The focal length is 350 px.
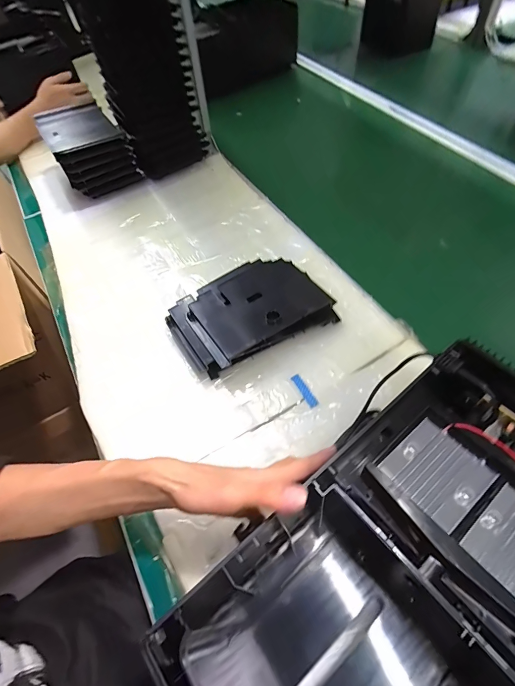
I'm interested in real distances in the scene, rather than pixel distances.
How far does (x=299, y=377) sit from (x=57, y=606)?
377 millimetres

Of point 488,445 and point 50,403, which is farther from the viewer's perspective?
point 50,403

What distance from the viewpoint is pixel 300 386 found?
463mm

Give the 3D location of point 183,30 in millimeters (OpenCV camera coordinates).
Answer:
(-127, -532, 601)

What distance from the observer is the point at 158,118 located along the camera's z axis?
2.260 ft

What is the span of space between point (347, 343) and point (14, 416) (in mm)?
730

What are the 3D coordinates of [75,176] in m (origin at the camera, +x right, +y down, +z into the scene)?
(-0.345, -0.317, 0.672)

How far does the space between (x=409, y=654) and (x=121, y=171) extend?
32.52 inches

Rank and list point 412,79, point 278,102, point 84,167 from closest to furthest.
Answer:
point 84,167 → point 278,102 → point 412,79

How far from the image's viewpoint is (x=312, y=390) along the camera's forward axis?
1.499ft

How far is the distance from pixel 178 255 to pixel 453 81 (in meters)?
1.111

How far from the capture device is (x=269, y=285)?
51.2 cm

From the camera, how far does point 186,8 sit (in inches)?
23.30

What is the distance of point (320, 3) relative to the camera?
125.6cm

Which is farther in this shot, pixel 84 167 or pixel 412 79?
pixel 412 79

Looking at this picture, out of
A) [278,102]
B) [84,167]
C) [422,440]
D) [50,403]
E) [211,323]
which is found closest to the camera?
[422,440]

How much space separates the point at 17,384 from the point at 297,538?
2.098ft

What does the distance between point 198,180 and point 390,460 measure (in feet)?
2.171

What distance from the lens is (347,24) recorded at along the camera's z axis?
1.276 meters

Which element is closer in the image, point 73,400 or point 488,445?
point 488,445

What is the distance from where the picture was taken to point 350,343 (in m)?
0.488

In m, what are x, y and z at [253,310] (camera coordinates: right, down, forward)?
(-0.005, -0.044, 0.479)

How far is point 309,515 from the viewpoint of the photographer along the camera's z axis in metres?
0.364
